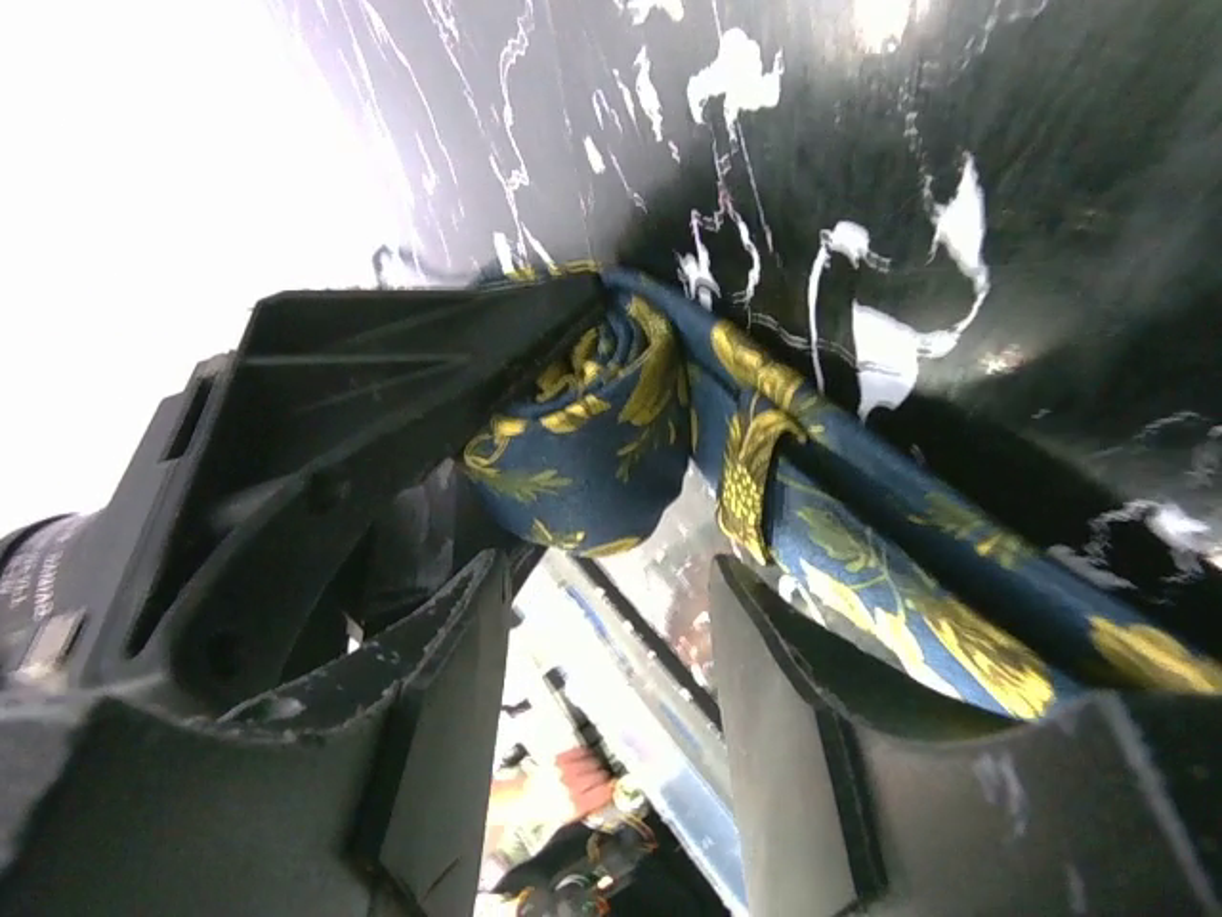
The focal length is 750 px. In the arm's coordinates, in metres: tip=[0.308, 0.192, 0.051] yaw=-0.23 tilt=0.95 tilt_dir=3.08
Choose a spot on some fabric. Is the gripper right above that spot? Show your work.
Fabric: at (663, 390)
Spot straight below the gripper: (726, 485)
Gap right in the picture ≈ -0.022 m
Gap up in the picture ≈ 0.009 m
Picture right, in the arm's axes = (cos(yaw), sin(yaw)) = (cos(-0.23), sin(-0.23)) = (0.974, -0.228)
Picture up, in the arm's axes = (-sin(yaw), cos(yaw)) = (0.228, 0.974)
Move = gap right * picture right + gap up * picture up = -0.022 * (0.974, -0.228) + 0.009 * (0.228, 0.974) = (-0.019, 0.014) m
Target = tip + move = (0.308, 0.192) + (-0.019, 0.014) = (0.289, 0.206) m
Distance to move = sqrt((-0.019)^2 + 0.014^2) = 0.024 m
Lined up (within 0.02 m)? 0.024 >= 0.02, so no
